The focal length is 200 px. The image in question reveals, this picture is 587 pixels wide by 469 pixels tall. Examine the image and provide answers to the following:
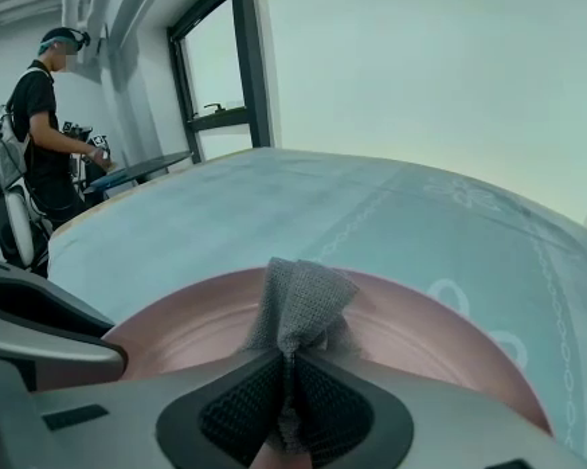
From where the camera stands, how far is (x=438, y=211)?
265 mm

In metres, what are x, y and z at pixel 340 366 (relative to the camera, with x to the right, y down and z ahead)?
(0.021, 0.058, 0.078)

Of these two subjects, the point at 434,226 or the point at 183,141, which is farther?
the point at 183,141

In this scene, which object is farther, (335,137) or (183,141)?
(183,141)

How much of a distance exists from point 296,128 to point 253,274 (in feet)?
3.498

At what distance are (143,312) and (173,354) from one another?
0.034m

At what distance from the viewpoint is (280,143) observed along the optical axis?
1.138 metres

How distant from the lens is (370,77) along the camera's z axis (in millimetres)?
670

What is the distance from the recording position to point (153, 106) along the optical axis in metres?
1.313

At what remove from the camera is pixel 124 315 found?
0.479ft

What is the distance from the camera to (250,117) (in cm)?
108.0

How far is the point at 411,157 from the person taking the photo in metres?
0.713

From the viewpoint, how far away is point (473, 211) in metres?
0.263

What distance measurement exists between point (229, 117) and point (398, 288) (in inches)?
59.03

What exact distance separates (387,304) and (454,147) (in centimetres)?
78.4

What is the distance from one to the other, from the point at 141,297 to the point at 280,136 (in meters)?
1.142

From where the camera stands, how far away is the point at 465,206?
0.916 ft

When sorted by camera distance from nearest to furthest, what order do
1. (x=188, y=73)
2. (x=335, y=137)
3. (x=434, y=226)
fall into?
(x=434, y=226) → (x=335, y=137) → (x=188, y=73)

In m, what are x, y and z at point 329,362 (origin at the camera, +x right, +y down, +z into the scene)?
(0.017, 0.059, 0.083)

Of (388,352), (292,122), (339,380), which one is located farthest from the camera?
(292,122)

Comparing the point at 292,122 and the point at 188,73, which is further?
the point at 188,73

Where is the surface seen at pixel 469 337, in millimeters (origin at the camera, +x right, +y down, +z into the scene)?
(100, 57, 85)

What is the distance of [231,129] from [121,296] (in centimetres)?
142.1
